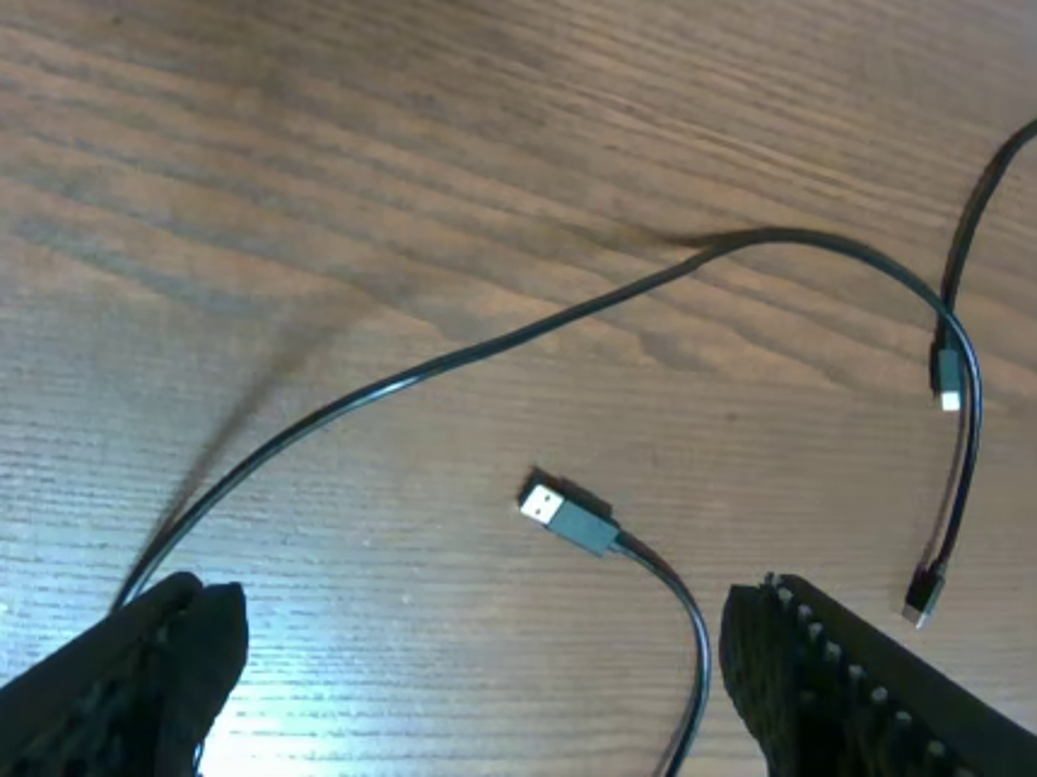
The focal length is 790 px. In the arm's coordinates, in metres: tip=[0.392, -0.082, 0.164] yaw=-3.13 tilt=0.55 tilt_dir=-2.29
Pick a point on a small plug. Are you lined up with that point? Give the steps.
Small plug: pixel (924, 592)
Where the gripper would land: (282, 419)
Error right in the image ≈ 0.293 m
Error up in the image ≈ -0.094 m
Image right, in the arm's axes = (cos(yaw), sin(yaw)) = (cos(-3.13), sin(-3.13)) = (-1.000, -0.012)
Image up, in the arm's axes = (-sin(yaw), cos(yaw)) = (0.012, -1.000)
Move = error right × image right + error up × image up = 0.293 × (-1.000, -0.012) + (-0.094) × (0.012, -1.000) = (-0.294, 0.090) m
Goal = tip + move = (0.392, -0.082) + (-0.294, 0.090) = (0.098, 0.008) m
Length of the move = √((-0.294)² + 0.090²) = 0.307 m
Lined up (within 0.02 m)? 0.307 ≥ 0.02, so no
